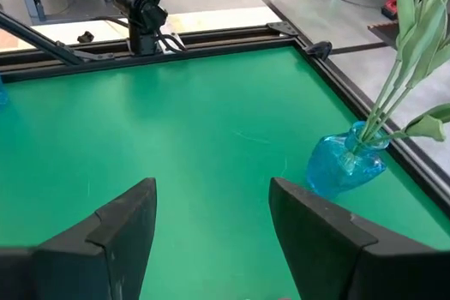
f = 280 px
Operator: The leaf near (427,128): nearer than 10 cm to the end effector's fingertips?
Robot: No.
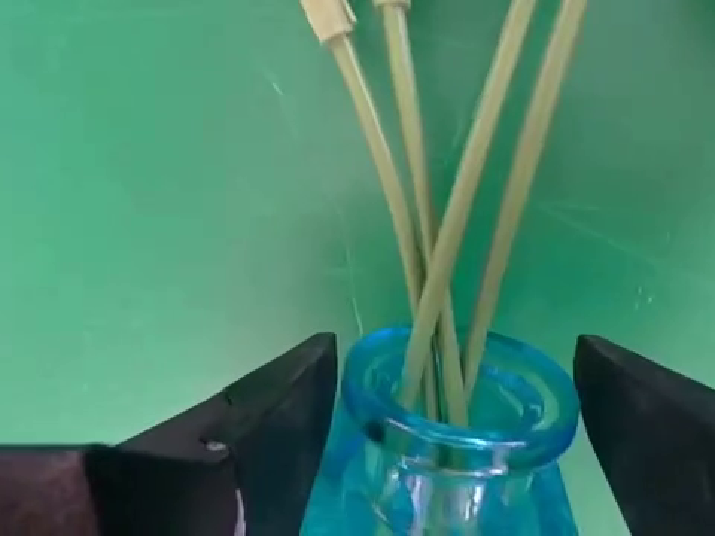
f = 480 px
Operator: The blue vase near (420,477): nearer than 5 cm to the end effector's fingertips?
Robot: Yes.
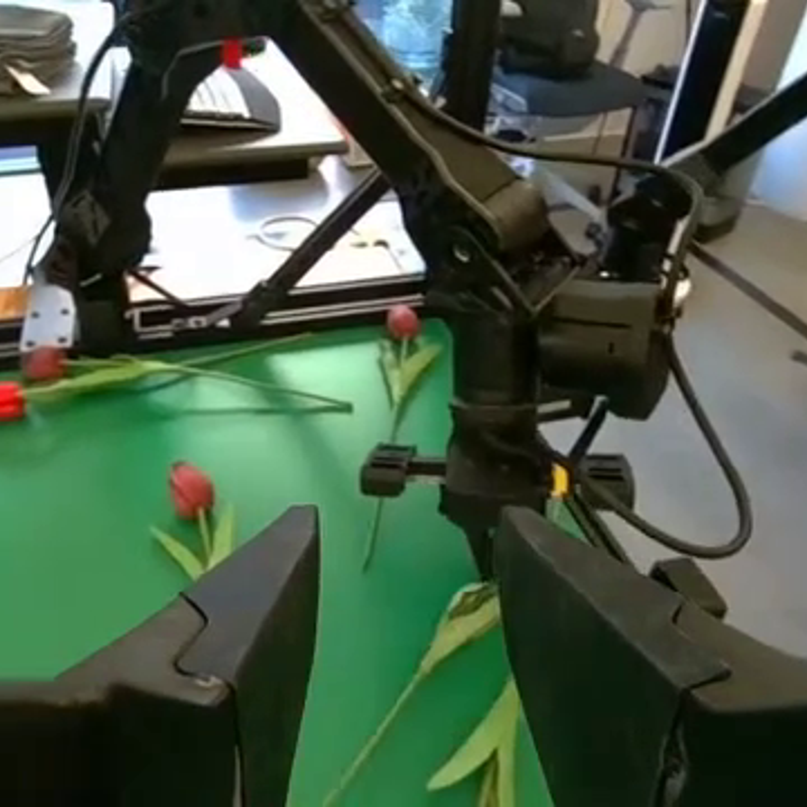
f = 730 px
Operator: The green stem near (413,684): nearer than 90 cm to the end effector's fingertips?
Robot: Yes.
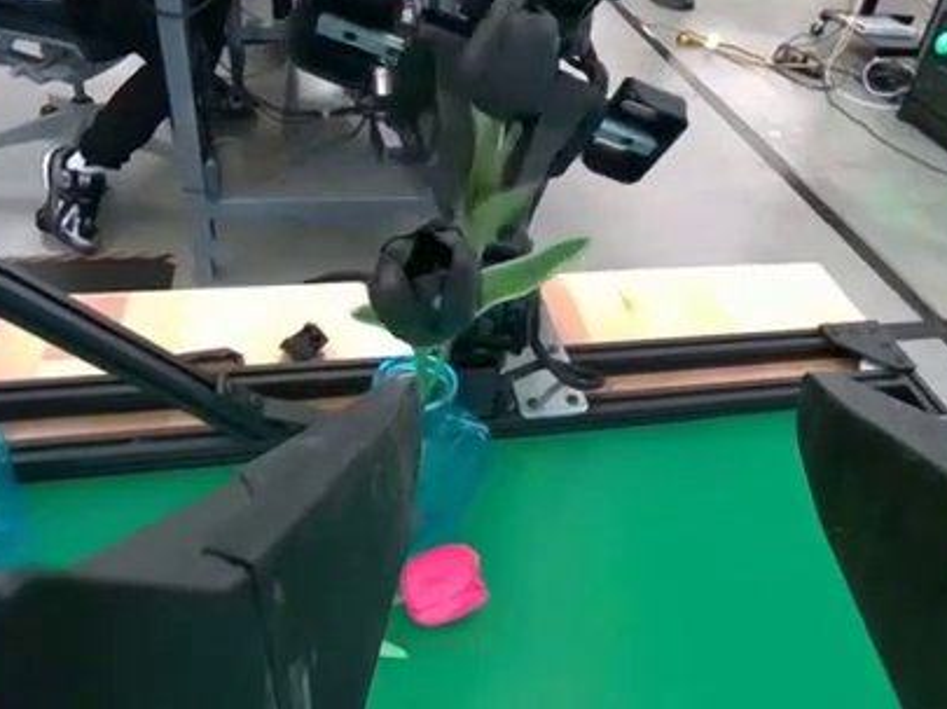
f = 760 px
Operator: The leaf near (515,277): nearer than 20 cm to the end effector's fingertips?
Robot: No.
